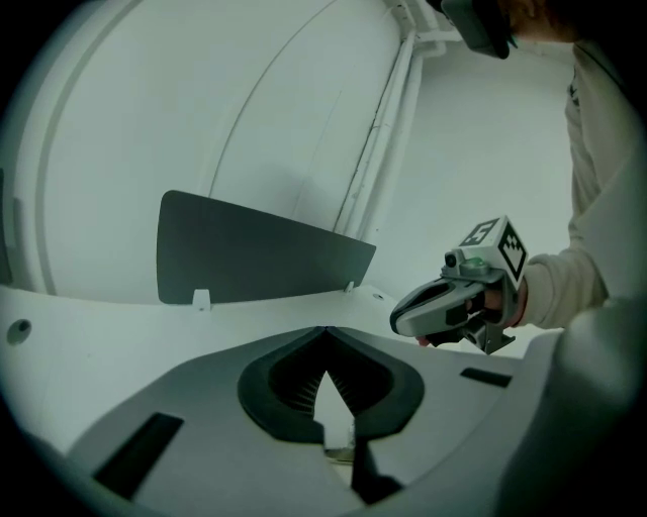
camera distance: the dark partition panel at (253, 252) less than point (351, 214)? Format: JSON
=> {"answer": true}
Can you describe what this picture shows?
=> A wide-angle view over a white surface with a dark grey panel standing at its back, and a person on the right holding a grey handheld device topped with a cube bearing black-and-white markers.
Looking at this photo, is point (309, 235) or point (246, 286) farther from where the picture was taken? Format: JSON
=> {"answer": "point (309, 235)"}
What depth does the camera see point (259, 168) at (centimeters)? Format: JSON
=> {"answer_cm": 38.4}
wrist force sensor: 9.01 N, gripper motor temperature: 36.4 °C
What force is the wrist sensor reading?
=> 9.01 N
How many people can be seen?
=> One person
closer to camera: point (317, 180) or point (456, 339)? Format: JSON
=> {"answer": "point (456, 339)"}
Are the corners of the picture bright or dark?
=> Dark
